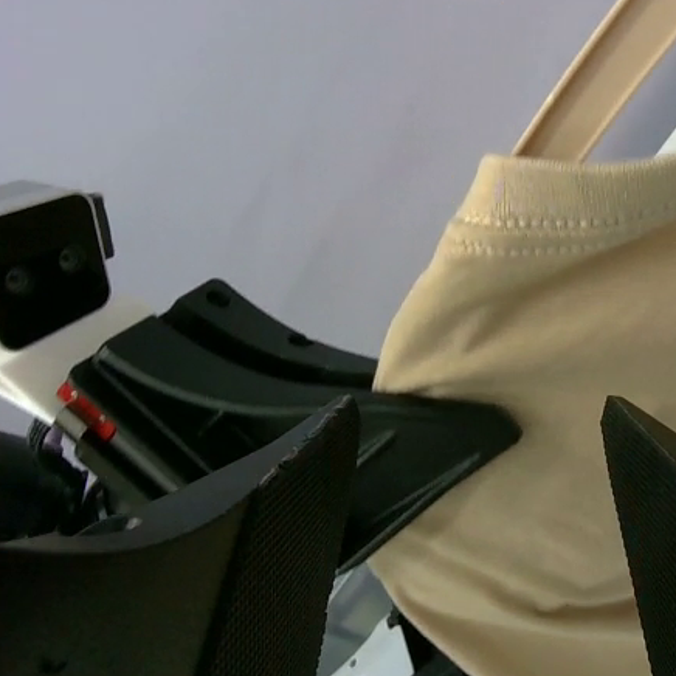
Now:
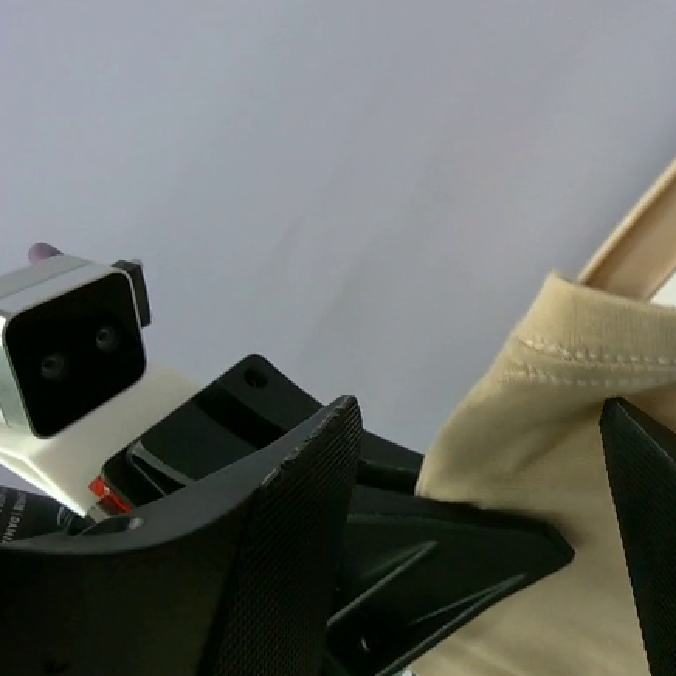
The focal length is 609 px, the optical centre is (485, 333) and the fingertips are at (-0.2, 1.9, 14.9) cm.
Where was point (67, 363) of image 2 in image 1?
[31, 280]
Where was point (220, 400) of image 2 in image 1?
[187, 319]
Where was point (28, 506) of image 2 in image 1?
out of view
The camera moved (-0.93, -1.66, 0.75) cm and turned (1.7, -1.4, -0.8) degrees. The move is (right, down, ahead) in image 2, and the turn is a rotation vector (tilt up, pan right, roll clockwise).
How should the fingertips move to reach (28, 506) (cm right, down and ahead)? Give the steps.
Match in image 1: out of view, so can't triangulate
Estimated depth ≈ 20.9 cm
Right of the camera ≈ -15.9 cm
Down from the camera ≈ 6.0 cm
From the fingertips = (right, down, depth) - fingertips = (-15.9, 6.0, 20.9) - (-0.2, 1.9, 14.9) = (-15.7, 4.1, 6.0) cm
Would closing now pinch that exact spot? no
